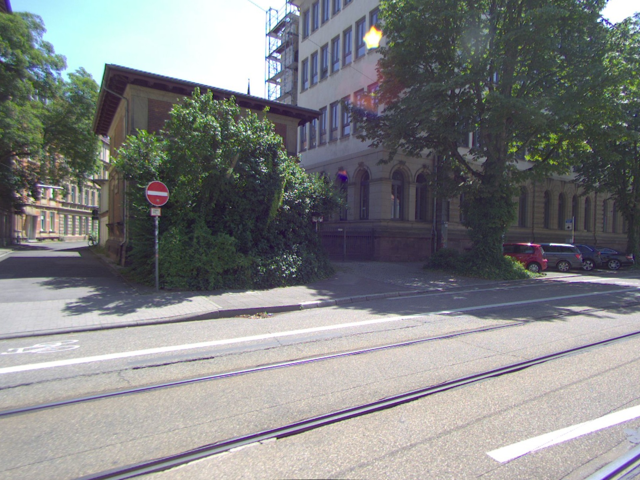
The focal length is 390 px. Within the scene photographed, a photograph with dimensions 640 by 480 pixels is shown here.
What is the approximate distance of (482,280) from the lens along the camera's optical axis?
1413 centimetres

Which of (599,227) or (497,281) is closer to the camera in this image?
(497,281)

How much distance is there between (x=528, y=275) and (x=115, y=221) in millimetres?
18315

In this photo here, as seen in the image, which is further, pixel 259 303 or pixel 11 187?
pixel 11 187

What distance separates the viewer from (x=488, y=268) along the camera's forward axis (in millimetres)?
16899

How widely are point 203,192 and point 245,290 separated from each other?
3.39 m

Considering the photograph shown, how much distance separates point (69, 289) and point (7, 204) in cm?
3068

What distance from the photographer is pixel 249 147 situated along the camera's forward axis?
39.6ft

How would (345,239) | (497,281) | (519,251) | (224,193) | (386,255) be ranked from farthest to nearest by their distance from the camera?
(345,239) → (386,255) → (519,251) → (497,281) → (224,193)

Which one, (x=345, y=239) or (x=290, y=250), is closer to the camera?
(x=290, y=250)

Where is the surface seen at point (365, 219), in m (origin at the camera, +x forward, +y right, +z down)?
(23.83, 2.74, -1.22)

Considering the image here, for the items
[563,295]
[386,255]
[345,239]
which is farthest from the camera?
[345,239]

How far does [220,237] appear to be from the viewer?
1120cm

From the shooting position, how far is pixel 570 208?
1360 inches

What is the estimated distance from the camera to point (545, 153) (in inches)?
708

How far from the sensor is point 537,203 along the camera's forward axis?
30.4 metres

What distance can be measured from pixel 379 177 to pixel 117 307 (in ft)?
57.3

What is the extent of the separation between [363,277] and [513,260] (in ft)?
29.4

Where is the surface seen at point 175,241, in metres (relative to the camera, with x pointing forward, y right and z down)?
(10.87, -3.98, 0.02)

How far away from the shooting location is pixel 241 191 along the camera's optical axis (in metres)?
12.3

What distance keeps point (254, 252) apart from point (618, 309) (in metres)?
8.89

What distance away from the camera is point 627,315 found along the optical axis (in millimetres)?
7777

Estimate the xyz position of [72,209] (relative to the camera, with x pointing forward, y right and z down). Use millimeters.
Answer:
(50582, -31772, -3710)
